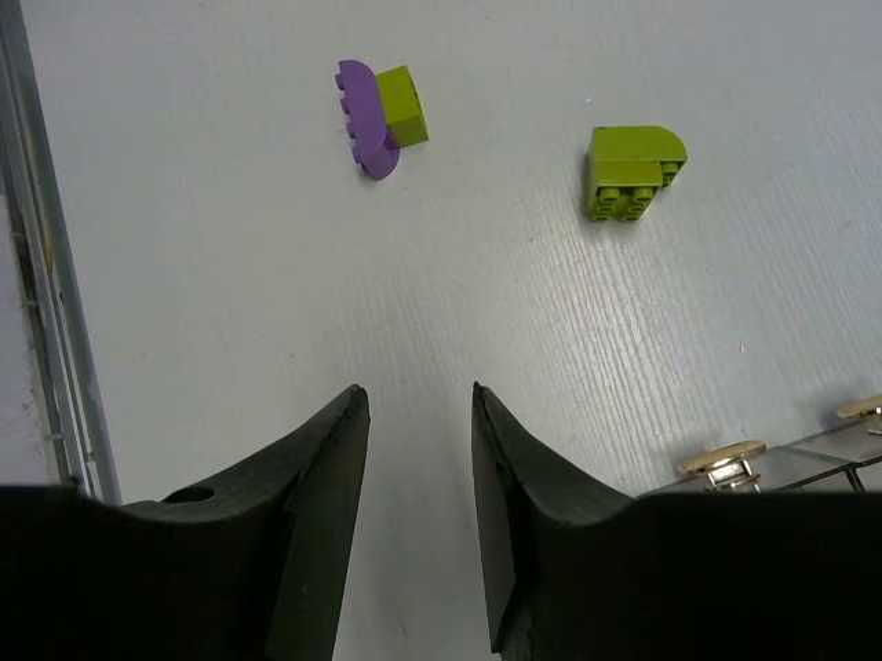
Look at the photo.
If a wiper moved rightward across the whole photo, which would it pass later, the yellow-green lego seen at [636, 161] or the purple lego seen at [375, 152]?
the yellow-green lego

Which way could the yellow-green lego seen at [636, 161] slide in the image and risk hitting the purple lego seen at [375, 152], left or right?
left

